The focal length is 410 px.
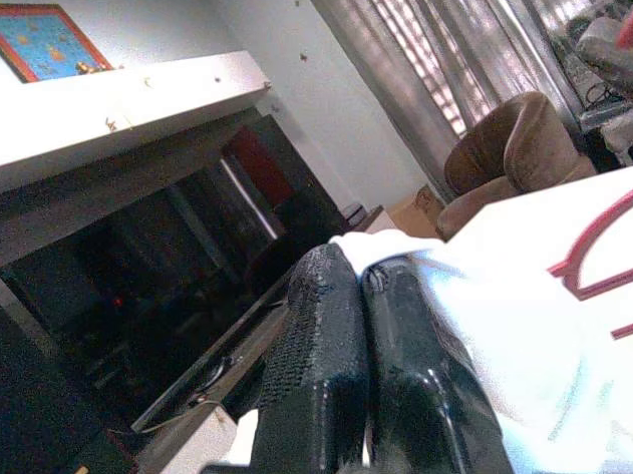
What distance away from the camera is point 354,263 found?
84 millimetres

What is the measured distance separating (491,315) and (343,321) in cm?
4.5

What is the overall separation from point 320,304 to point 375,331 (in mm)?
10

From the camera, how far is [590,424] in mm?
88

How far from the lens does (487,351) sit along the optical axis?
0.295 feet

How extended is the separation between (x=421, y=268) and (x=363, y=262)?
0.058 ft

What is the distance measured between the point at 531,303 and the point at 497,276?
0.42 inches

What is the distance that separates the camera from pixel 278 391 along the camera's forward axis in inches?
2.35

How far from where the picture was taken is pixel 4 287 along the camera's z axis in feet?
3.575

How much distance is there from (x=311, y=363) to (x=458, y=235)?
935mm

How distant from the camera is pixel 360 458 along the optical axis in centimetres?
6.2

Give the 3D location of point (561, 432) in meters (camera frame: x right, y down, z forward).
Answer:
(0.053, 0.042, 0.087)

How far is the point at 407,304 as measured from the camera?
6.9cm

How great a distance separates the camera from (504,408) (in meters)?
0.086

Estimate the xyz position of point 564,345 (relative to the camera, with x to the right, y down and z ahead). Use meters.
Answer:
(0.058, 0.025, 0.094)

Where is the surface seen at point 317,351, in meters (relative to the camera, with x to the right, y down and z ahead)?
(0.000, 0.017, 0.061)

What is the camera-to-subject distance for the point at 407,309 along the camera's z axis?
0.223 ft
